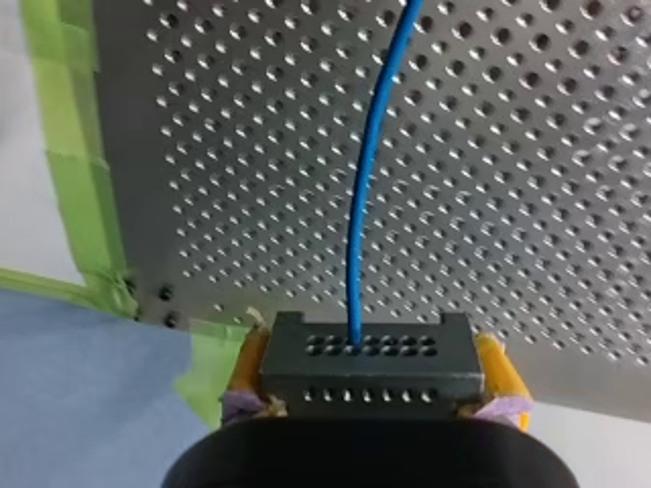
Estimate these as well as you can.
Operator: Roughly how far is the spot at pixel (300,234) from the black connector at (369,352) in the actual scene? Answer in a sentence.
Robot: That's roughly 31.0 centimeters.
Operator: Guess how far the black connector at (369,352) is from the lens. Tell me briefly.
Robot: Around 11.8 centimeters.
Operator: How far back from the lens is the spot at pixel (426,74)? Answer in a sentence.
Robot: The spot at pixel (426,74) sits about 33.6 centimeters away.
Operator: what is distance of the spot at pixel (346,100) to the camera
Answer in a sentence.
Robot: That's 35.6 centimeters.
